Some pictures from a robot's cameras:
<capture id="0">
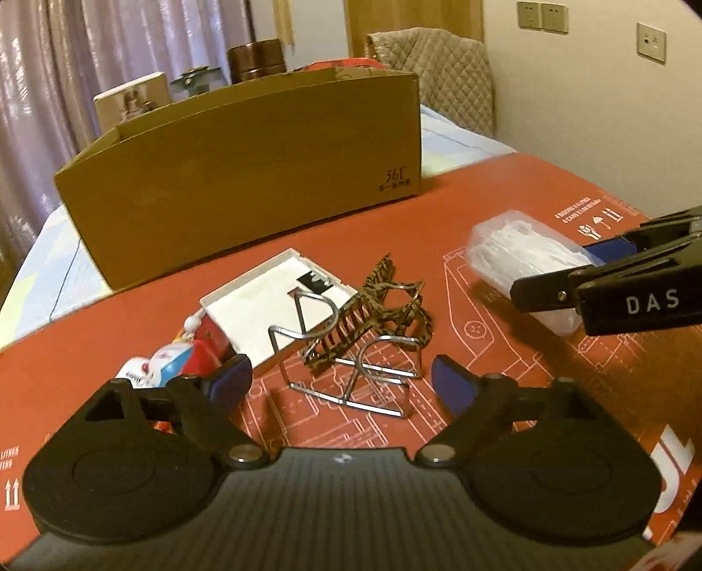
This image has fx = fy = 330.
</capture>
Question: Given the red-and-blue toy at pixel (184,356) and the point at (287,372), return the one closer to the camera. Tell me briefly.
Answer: the red-and-blue toy at pixel (184,356)

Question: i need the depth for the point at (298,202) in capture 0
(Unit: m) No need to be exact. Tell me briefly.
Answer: Depth: 0.29 m.

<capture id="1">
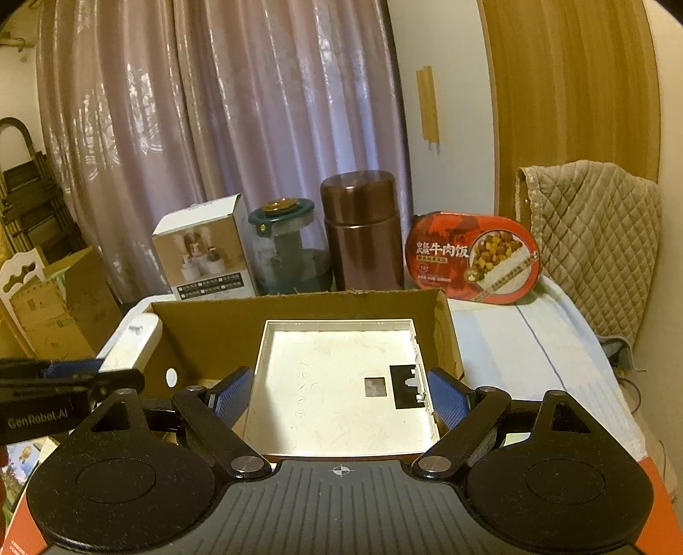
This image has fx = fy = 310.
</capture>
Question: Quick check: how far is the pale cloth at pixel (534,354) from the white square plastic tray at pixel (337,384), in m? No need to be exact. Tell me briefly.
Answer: Straight line: 0.32 m.

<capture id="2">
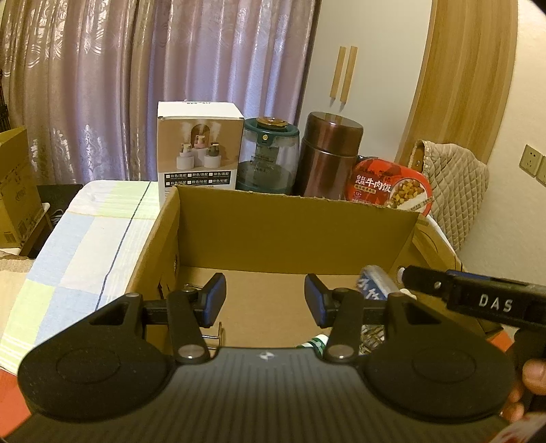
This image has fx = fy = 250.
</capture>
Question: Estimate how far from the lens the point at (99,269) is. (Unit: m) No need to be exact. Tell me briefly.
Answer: Maybe 0.30 m.

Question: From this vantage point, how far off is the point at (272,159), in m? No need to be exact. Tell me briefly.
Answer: It's 0.42 m away.

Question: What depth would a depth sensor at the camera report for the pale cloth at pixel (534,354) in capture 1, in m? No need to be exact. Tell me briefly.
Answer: 0.35 m or so.

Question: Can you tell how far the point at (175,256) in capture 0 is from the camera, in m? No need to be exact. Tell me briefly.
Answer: Roughly 0.27 m from the viewpoint.

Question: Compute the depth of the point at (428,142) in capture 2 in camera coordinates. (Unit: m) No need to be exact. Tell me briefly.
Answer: It's roughly 0.54 m from the lens.

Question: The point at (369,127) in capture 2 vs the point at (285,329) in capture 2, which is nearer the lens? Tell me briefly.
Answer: The closer one is the point at (285,329) in capture 2.

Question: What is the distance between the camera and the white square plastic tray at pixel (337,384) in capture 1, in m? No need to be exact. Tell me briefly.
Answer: Approximately 0.14 m.

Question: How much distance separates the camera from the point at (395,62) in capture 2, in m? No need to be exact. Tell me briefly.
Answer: It's roughly 0.55 m from the lens.

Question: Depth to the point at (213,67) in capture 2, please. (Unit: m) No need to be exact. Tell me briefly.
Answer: It's 1.06 m away.

